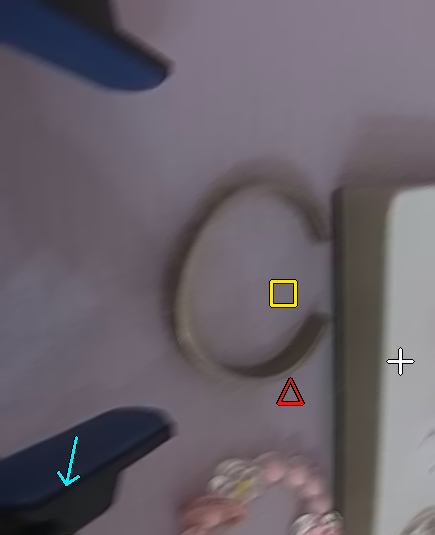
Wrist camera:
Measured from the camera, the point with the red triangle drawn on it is 7.9 inches away.
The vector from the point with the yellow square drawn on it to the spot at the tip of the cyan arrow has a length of 5.0 inches.
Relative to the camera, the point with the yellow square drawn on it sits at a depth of 7.6 inches.
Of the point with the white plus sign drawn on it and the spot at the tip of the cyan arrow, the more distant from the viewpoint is the point with the white plus sign drawn on it.
